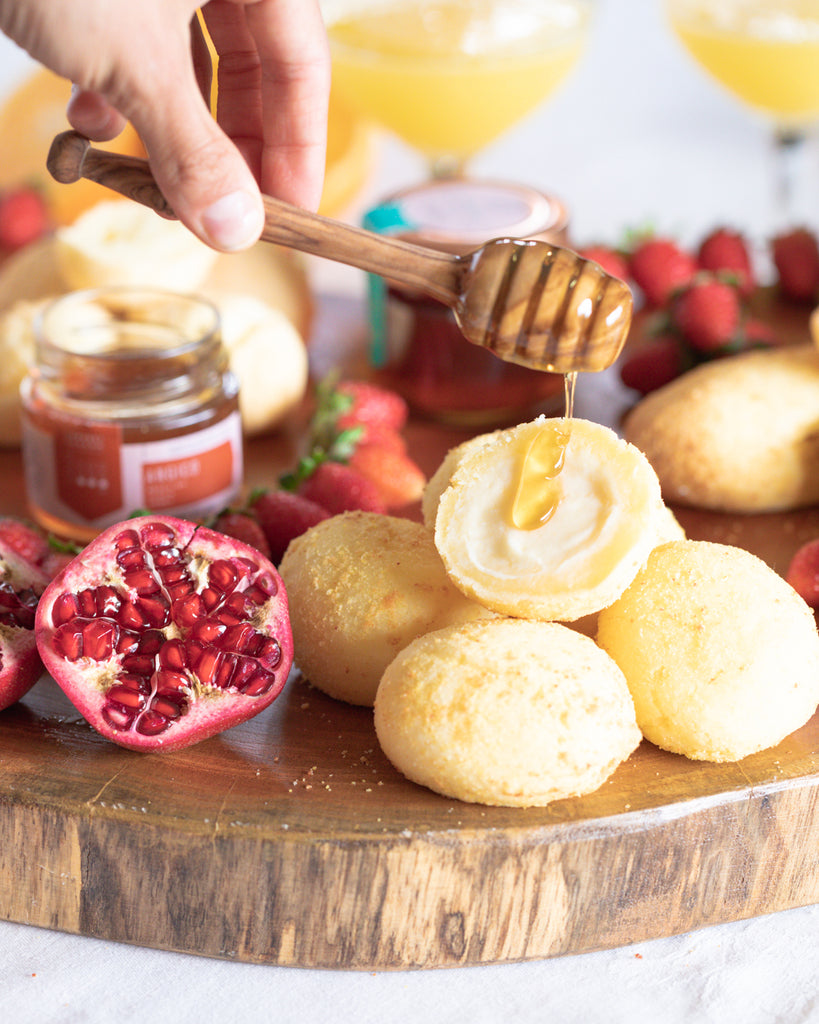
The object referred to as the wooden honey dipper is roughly 152 mm long.
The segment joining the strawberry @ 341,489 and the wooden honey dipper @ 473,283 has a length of 127 mm.
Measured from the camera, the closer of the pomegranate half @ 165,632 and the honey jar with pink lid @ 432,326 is the pomegranate half.
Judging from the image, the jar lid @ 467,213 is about 71 mm long.
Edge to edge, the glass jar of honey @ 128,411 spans 71 mm.
